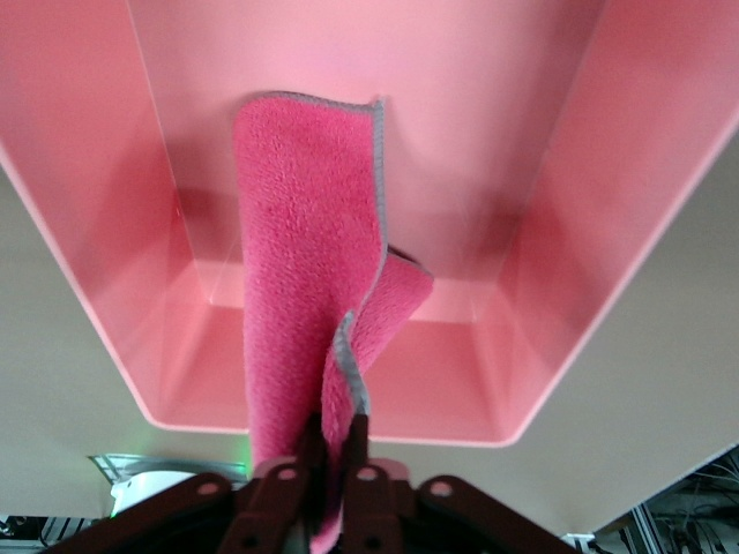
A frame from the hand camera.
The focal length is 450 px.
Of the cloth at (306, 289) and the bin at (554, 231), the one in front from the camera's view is the cloth.
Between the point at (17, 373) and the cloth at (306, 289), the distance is 40.8cm.
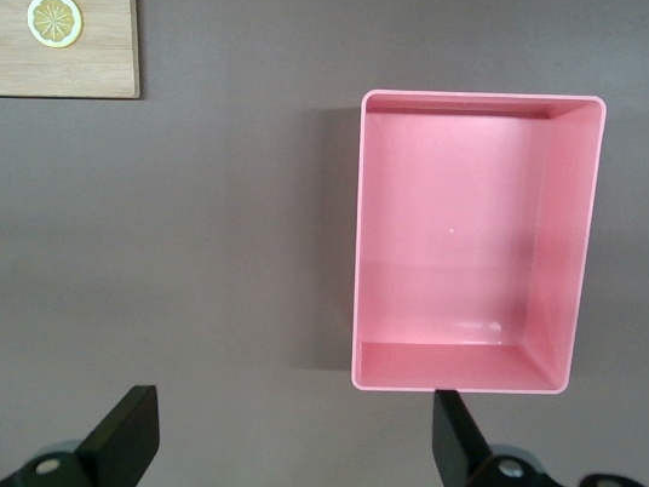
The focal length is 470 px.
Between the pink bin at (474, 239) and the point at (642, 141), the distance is 23.1cm.
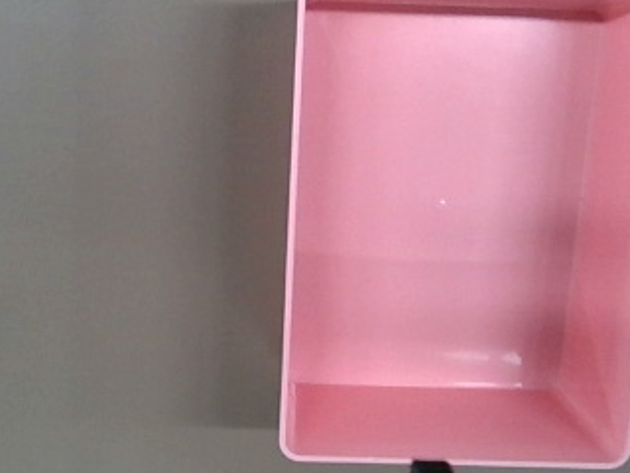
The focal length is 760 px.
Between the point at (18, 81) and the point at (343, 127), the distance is 24.5cm.
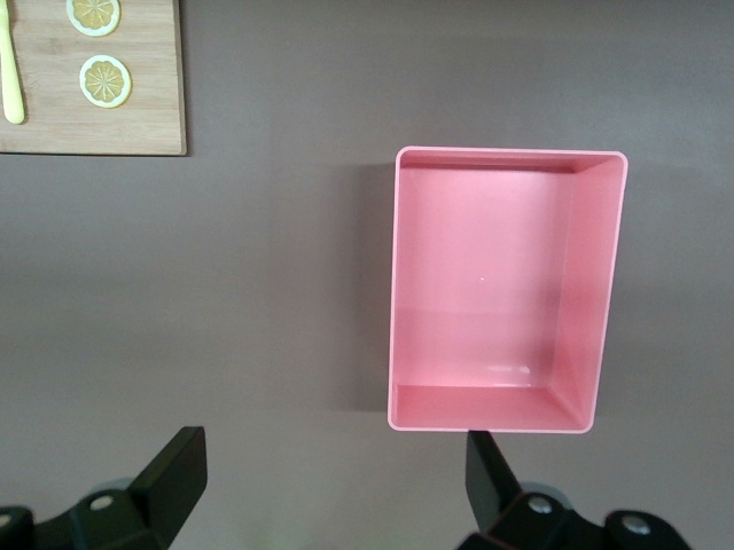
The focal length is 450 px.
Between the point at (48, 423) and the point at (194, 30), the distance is 57.2cm.
